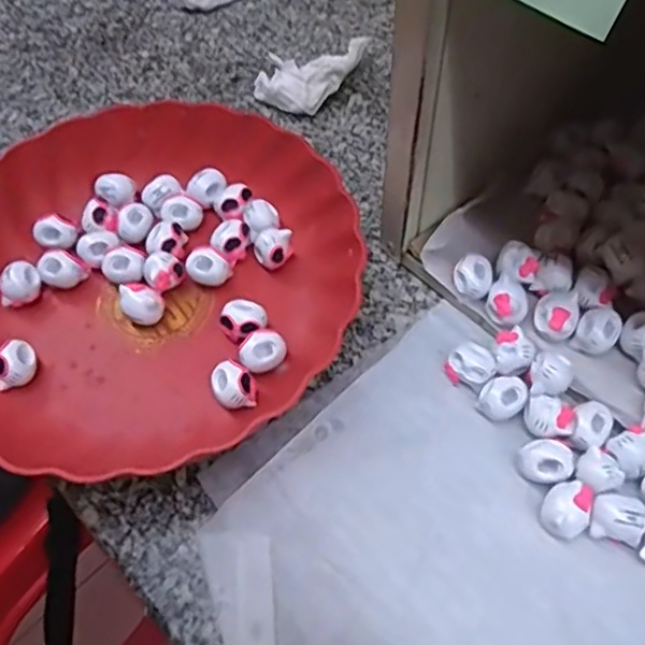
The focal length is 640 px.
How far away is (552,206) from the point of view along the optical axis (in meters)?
0.378

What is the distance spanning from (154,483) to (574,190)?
0.962 feet

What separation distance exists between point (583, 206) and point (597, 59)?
0.349ft

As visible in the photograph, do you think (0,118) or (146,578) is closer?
(146,578)

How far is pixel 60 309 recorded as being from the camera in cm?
39.1

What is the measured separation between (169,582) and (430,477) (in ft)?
0.448

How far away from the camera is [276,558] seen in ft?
0.985

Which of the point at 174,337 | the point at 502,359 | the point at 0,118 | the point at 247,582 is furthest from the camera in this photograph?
the point at 0,118

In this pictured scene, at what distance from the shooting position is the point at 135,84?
1.673 ft

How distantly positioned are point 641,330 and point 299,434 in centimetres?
18.3

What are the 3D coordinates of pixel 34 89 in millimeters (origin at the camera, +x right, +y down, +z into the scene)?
(-232, -188, 513)

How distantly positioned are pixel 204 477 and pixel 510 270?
197mm

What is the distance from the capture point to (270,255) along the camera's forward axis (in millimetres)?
376

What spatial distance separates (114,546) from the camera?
312 mm

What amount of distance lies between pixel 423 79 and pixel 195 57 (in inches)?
12.17

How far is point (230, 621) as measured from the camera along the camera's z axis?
287 mm

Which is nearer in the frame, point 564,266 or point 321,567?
point 321,567

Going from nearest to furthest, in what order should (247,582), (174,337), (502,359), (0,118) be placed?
(247,582) → (502,359) → (174,337) → (0,118)

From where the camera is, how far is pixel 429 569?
0.977 ft

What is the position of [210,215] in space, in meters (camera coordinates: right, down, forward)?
(-0.074, -0.070, 0.418)

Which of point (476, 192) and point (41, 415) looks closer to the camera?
point (41, 415)

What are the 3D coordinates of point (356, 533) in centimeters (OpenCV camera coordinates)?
(1.6, 10.2, 30.8)

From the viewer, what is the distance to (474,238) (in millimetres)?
381
